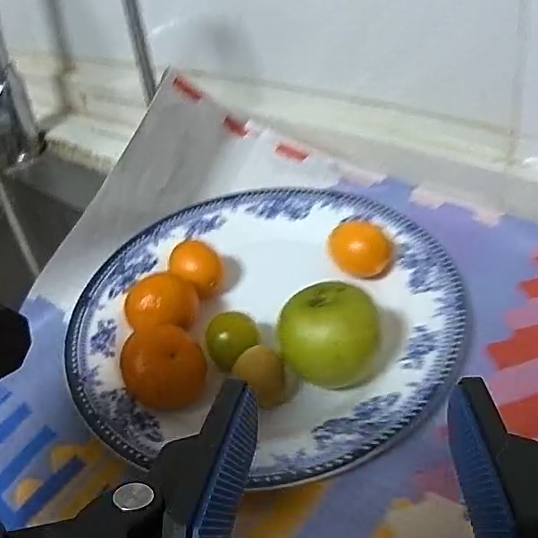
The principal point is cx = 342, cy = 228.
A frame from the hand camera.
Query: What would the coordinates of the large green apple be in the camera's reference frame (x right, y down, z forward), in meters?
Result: [-0.010, 0.039, 0.235]
